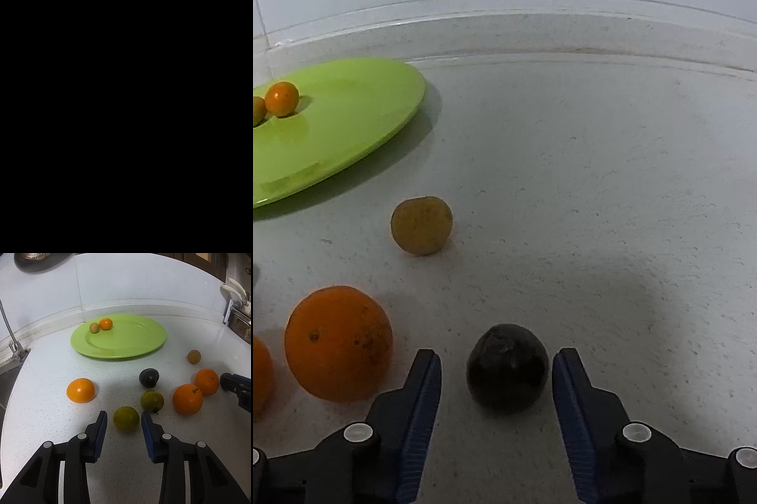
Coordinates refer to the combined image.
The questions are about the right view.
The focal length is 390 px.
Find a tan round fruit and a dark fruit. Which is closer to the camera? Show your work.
Tan round fruit: pixel (422, 223), depth ~ 16.6 cm
Dark fruit: pixel (508, 369), depth ~ 11.7 cm
Compare the depths: 11.7 < 16.6
Answer: dark fruit
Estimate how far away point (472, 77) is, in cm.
31.5
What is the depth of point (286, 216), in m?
0.20
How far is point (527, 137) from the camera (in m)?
0.25
